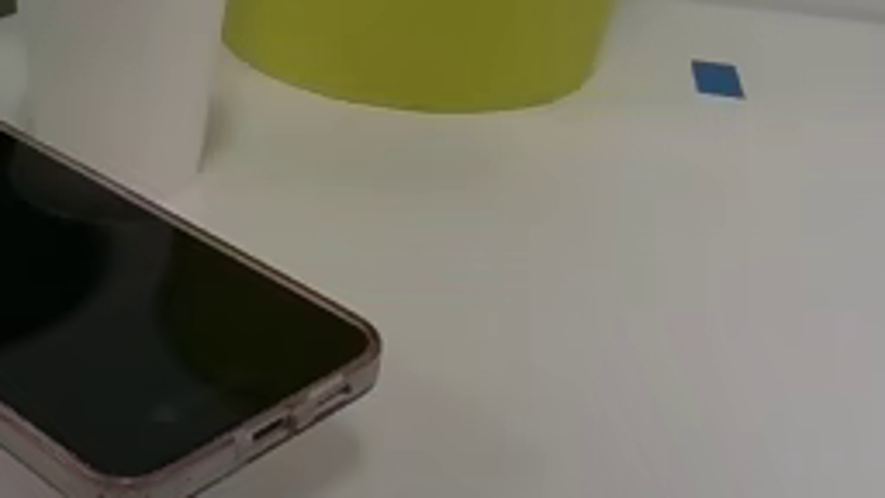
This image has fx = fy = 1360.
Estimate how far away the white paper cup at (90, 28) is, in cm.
40.0
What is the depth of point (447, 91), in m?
0.503
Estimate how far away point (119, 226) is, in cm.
32.8
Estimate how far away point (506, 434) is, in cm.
33.7
